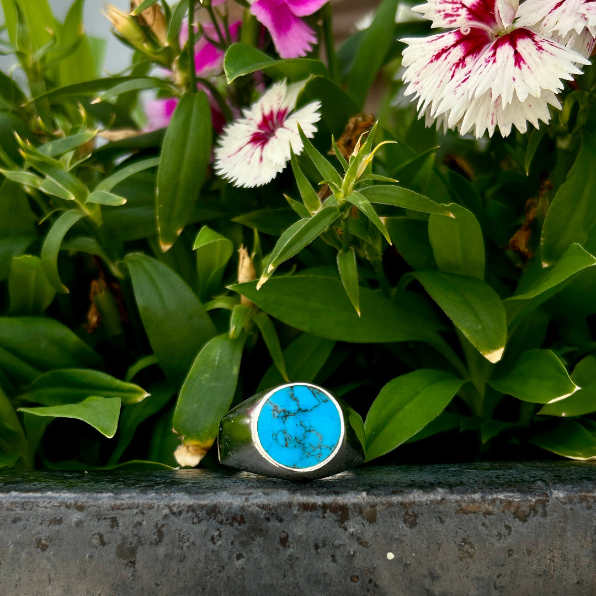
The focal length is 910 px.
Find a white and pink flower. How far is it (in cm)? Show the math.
Position in the image: (265, 137)
Edges: (225, 177), (303, 82)
Span in the image = sqrt((303 - 225)^2 + (177 - 82)^2) = 123 px
Real span ≈ 2.5 cm
Depth = focal length * real span / span in the image = 910 * 2.5 / 123 = 18.5 cm
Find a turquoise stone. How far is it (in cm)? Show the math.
Position in the image: (299, 426)
Edges: (262, 408), (336, 445)
Span in the image = sqrt((336 - 262)^2 + (445 - 408)^2) = 83 px
Real span ≈ 1.3 cm
Depth = focal length * real span / span in the image = 910 * 1.3 / 83 = 14.3 cm
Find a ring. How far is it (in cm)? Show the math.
Position in the image: (292, 434)
Edges: (218, 435), (363, 432)
Span in the image = sqrt((363 - 218)^2 + (435 - 432)^2) = 145 px
Real span ≈ 2.3 cm
Depth = focal length * real span / span in the image = 910 * 2.3 / 145 = 14.4 cm
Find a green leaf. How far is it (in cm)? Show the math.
Position in the image: (335, 311)
Edges: (230, 286), (437, 336)
Span in the image = sqrt((437 - 230)^2 + (336 - 286)^2) = 213 px
Real span ≈ 4.0 cm
Depth = focal length * real span / span in the image = 910 * 4.0 / 213 = 17.1 cm
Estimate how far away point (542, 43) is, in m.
0.155
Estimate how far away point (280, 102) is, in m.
0.190
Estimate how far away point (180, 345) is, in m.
0.182
